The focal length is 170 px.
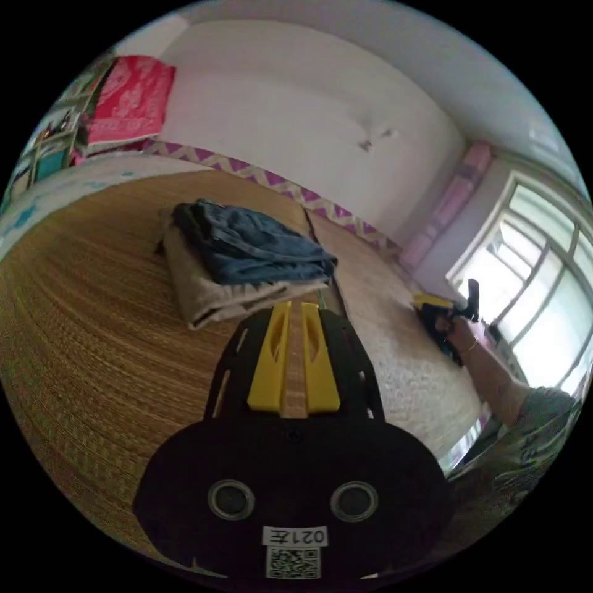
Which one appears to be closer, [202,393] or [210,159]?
[202,393]

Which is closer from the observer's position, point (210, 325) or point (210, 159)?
point (210, 325)

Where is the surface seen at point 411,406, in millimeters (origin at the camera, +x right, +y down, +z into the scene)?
(312, 290, 381)

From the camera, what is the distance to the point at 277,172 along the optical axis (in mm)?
1557

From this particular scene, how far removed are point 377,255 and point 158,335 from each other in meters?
1.958

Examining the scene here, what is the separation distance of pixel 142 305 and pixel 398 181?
2.499 m

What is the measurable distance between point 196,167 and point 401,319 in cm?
205.0

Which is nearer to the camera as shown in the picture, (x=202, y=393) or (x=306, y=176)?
(x=202, y=393)

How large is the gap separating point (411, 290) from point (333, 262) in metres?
1.333

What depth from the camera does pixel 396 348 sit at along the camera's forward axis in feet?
1.832

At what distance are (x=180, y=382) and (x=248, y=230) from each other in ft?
1.048

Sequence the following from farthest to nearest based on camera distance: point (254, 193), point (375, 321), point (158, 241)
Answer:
1. point (254, 193)
2. point (375, 321)
3. point (158, 241)

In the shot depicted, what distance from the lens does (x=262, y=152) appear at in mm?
1395

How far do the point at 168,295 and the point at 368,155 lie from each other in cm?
221.9

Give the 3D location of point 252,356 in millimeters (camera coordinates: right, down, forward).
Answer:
(-23, 26, 80)

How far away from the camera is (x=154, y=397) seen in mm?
160

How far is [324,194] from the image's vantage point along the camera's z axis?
1.760 metres

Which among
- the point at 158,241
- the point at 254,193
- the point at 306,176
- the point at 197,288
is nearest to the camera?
the point at 197,288

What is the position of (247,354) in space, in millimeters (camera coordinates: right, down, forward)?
(-26, 25, 81)

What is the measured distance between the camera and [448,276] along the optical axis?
5.274 feet

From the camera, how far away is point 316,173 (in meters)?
1.590

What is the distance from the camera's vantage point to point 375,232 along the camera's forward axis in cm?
208.0

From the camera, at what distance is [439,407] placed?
0.428m
